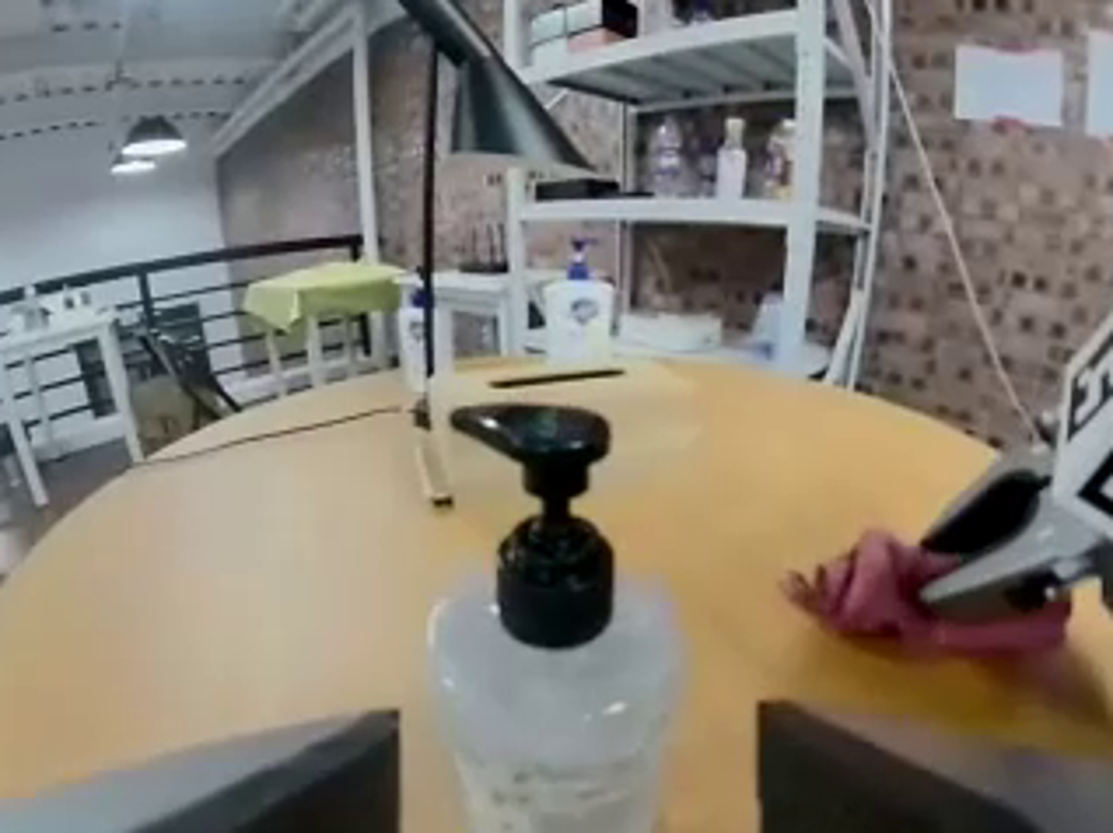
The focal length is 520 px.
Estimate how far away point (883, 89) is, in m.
1.12
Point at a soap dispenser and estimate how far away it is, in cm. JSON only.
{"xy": [558, 670], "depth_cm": 11.6}
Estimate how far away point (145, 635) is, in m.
0.26
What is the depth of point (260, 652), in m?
0.25
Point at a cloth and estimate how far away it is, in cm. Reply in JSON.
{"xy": [869, 589], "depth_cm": 27.5}
